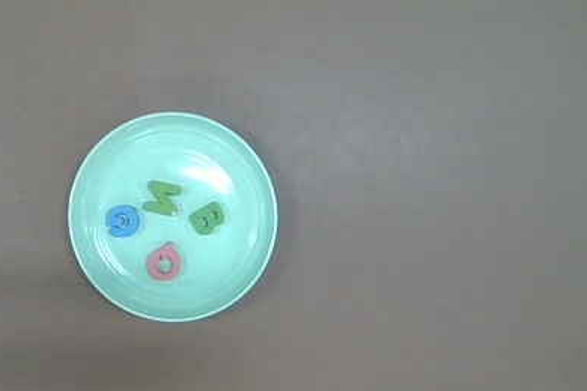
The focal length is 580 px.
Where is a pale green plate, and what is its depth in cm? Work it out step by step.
Pixel: (172, 211)
Endpoints: (68, 217), (276, 217)
Apparent size = 276 − 68 = 208 px
Real size ≈ 19.9 cm
Depth = focal length × real size / apparent size = 580 × 19.9 / 208 = 55.5 cm
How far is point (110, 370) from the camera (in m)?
0.600
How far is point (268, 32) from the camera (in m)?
0.552
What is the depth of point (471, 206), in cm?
57.1
